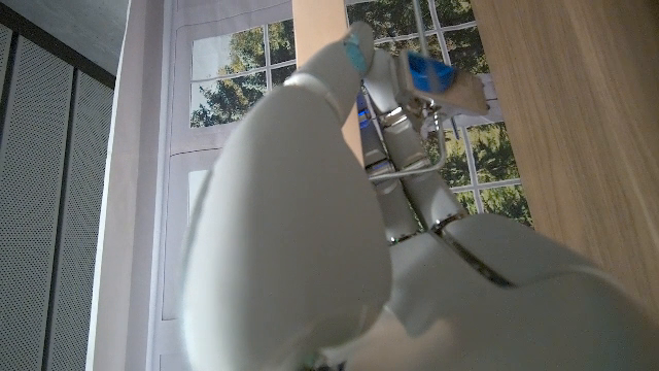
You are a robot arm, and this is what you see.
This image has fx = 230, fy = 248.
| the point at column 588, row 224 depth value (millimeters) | 323 |
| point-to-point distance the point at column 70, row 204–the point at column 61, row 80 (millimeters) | 529 |
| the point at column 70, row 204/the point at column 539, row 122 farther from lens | point at column 70, row 204 |
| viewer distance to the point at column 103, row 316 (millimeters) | 473 |
